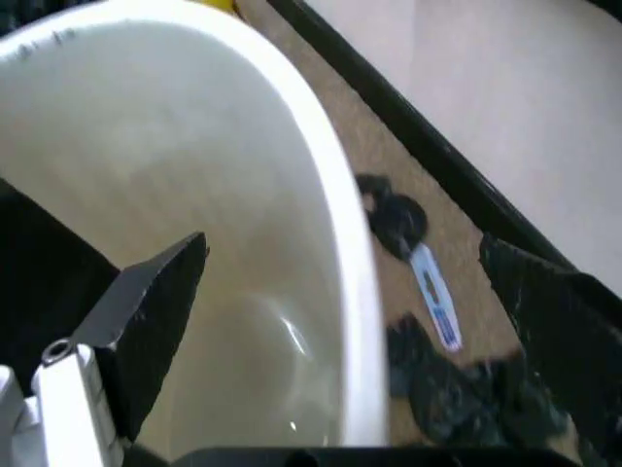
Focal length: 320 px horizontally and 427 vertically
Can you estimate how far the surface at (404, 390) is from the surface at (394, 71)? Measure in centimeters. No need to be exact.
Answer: 27 centimeters
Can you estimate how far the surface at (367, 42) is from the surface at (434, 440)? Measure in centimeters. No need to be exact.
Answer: 34 centimeters
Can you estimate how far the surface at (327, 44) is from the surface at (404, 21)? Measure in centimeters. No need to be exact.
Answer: 17 centimeters
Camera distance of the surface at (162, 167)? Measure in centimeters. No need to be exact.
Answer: 21 centimeters
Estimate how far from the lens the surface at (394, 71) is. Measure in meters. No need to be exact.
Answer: 0.37 meters
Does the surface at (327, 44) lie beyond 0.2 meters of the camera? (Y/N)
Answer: Y
